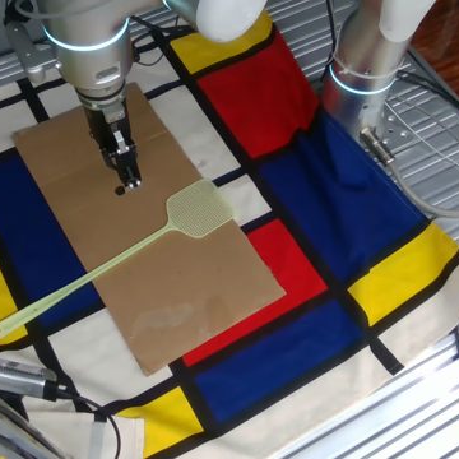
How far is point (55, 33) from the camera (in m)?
0.667
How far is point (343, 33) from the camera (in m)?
1.021
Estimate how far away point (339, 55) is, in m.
1.049
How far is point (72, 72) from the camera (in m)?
0.717
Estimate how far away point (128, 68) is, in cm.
74.9
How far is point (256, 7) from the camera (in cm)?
64.5
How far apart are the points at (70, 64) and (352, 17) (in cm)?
52.1
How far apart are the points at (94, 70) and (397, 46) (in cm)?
53.8
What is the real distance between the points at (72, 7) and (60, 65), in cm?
11.3
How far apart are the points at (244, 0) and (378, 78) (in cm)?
49.9
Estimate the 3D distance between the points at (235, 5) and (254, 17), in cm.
4.6
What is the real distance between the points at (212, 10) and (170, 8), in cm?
7.4
